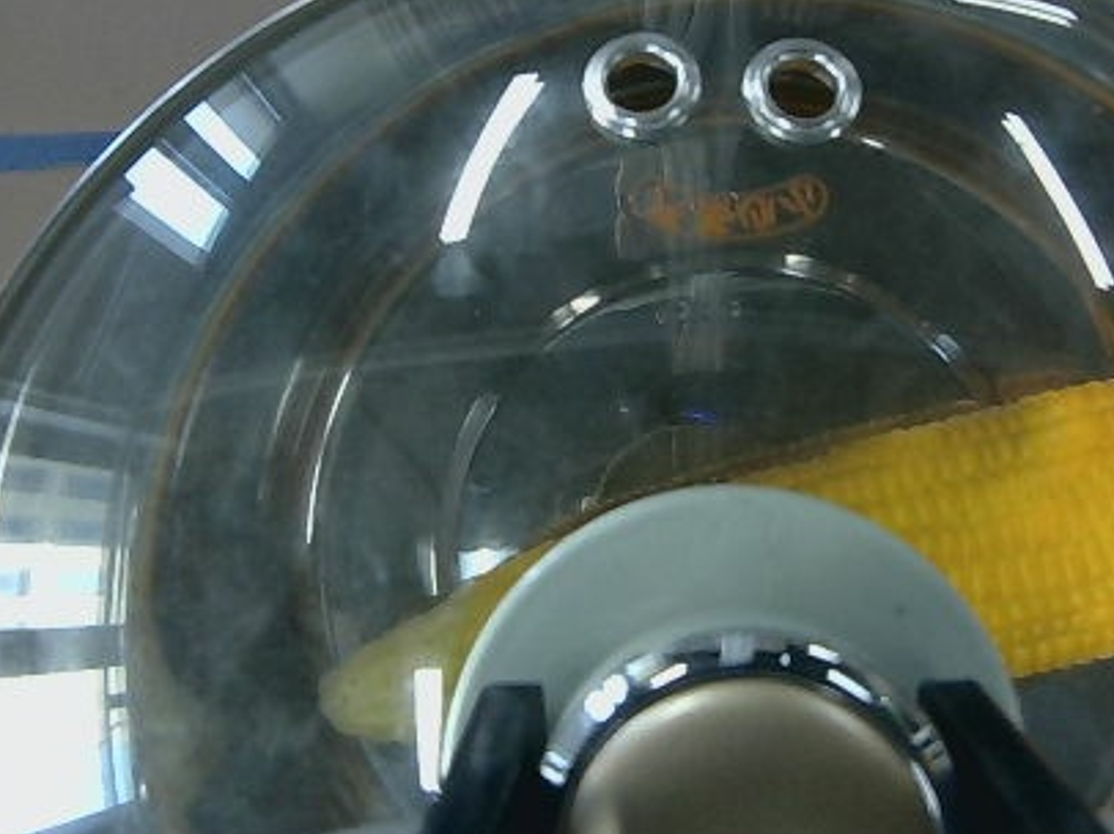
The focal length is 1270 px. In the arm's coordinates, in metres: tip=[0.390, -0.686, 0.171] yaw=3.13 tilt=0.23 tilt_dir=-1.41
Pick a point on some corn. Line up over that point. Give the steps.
Corn: pixel (1082, 511)
Going straight down, the gripper lands at: (730, 748)
Error right in the picture ≈ 0.067 m
Error up in the picture ≈ 0.025 m
Picture right, in the arm's axes = (cos(yaw), sin(yaw)) = (cos(3.13), sin(3.13)) = (-1.000, 0.012)
Picture up, in the arm's axes = (-sin(yaw), cos(yaw)) = (-0.012, -1.000)
Move = error right × picture right + error up × picture up = 0.067 × (-1.000, 0.012) + 0.025 × (-0.012, -1.000) = (-0.067, -0.024) m
New position = tip + move = (0.390, -0.686) + (-0.067, -0.024) = (0.323, -0.710) m
Distance to move = √((-0.067)² + (-0.024)²) = 0.071 m
Already lined up (within 0.02 m)? 0.071 ≥ 0.02, so no
